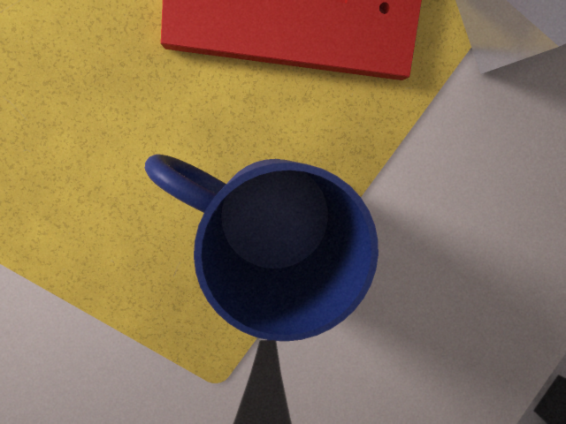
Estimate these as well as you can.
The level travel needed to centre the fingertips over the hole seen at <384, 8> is 15.5 centimeters.
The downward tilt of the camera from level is 79°.
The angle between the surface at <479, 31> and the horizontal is 90°.
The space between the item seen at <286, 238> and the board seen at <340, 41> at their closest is 5.7 centimeters.
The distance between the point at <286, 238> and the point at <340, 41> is 12.4 centimeters.
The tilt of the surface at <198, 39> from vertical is 90°.
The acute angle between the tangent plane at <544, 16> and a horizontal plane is 34°.
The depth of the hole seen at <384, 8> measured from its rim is 0.8 centimeters.
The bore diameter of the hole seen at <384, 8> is 0.6 centimeters.
